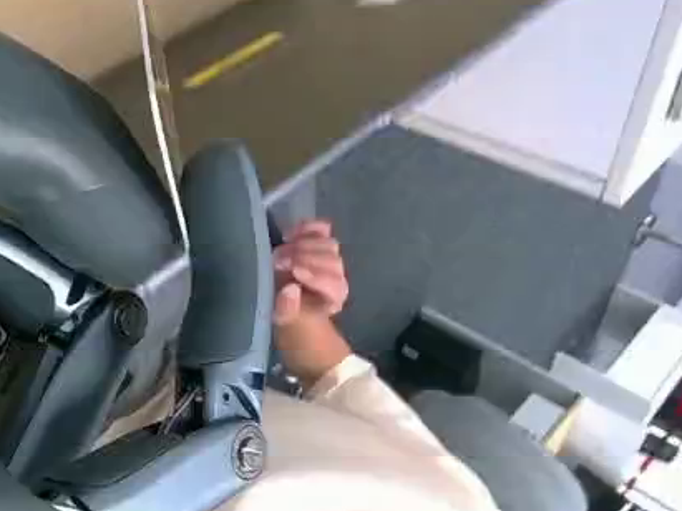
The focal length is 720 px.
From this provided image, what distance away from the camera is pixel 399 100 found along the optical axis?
12.27 inches

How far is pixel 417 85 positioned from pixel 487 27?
0.213 feet

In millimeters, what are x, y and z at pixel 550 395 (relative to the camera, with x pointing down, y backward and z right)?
(560, -3016, 803)

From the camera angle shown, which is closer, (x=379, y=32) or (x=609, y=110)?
(x=379, y=32)

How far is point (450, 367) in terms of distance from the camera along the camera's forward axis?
3178 millimetres

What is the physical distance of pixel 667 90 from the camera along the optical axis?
2.074 ft

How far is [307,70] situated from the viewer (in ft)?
1.226

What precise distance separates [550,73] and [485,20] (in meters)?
0.300

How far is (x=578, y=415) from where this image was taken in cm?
302.2

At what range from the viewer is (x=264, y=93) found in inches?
14.20

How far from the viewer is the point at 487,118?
71.2 centimetres

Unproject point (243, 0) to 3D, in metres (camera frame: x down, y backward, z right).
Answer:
(-0.195, -0.560, -0.077)

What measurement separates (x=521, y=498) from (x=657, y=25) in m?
1.665

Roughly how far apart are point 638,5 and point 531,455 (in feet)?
5.750

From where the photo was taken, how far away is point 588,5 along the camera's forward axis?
1.993 feet
